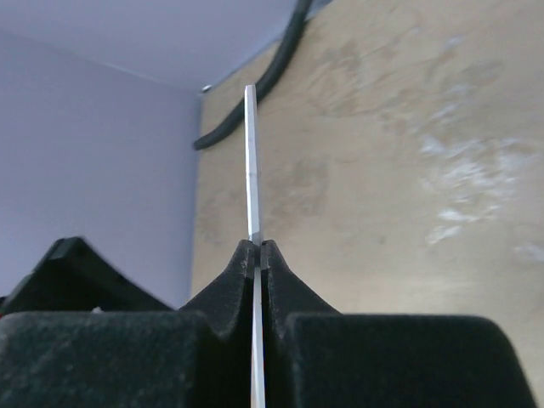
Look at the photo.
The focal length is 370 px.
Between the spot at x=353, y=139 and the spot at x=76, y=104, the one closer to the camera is the spot at x=353, y=139.
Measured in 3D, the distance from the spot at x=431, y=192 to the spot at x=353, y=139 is 0.13 m.
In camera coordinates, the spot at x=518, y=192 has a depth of 0.30 m.
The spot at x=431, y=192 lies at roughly 0.36 m from the camera.
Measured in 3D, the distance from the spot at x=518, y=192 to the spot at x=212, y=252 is 0.52 m.
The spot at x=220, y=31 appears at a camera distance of 0.63 m.
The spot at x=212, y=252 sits 0.70 m from the camera.
